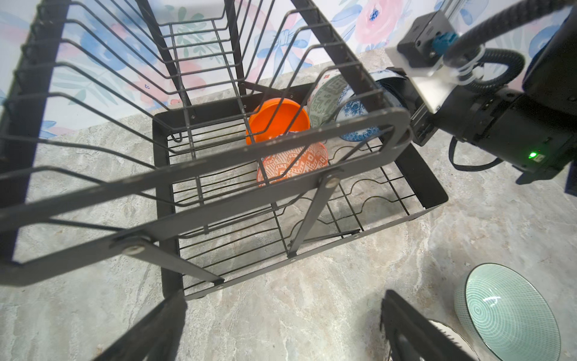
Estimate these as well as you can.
What side-to-side motion aligns the claw with the grey-green patterned bowl located at (503, 312) (cm)?
Answer:
Approximately 32.0 cm to the right.
How far ahead, along the approach direction, is the plain orange bowl located at (259, 119) from the gripper fingers (cm)?
Answer:
26.3 cm more.
What is the depth gap between the gripper fingertips and the grey-green patterned bowl located at (503, 312), along the approach direction only (cm)?
Answer:
I'd say 11.7 cm.
Which side of the fingers is the plain orange bowl located at (259, 119) on, and how far over (cm)?
Answer:
Best guess: 3.4 cm to the left.
In the wrist-mounted camera's picture, how far above or below the tool's aim does the plain orange bowl located at (259, 119) appear (cm)?
Answer:
You need 3.1 cm up.
